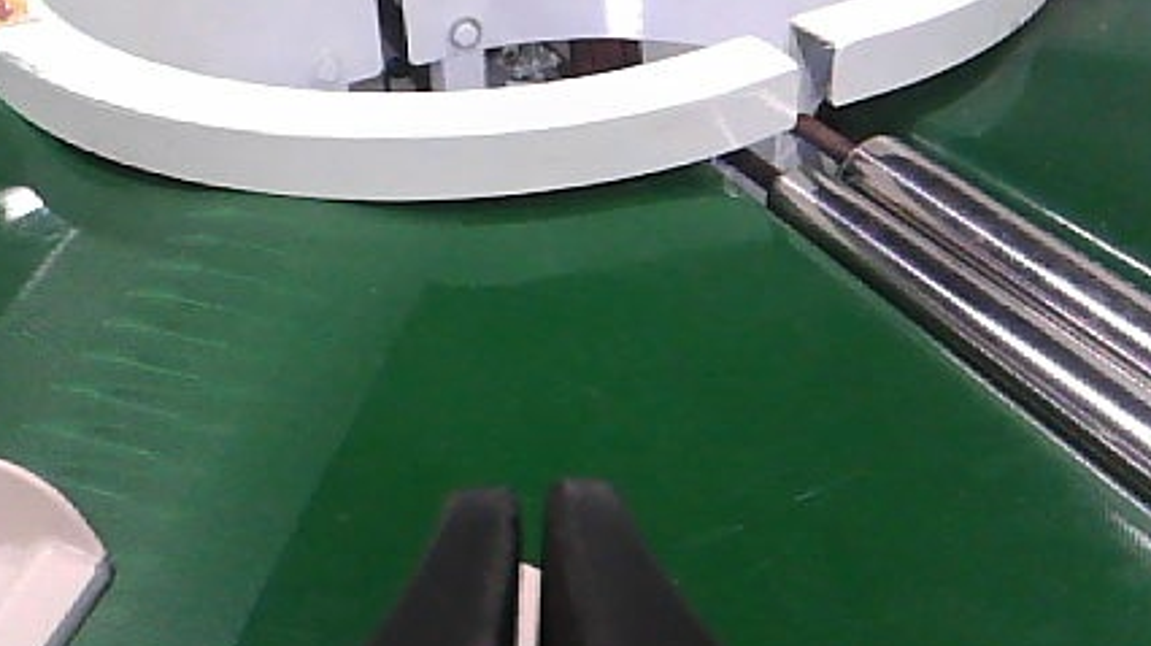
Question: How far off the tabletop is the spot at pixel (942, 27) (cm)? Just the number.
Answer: 3.3

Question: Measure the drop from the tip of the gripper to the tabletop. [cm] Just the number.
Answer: 21.2

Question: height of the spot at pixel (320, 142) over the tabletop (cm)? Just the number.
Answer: 3.4

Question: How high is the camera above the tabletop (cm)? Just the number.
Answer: 30.4

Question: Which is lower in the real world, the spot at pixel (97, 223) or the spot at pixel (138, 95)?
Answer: spot at pixel (97, 223)

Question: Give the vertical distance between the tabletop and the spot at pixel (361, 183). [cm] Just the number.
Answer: 1.6

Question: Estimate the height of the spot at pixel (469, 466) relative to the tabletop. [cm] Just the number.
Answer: 0.0

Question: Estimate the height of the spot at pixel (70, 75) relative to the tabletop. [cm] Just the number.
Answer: 3.9

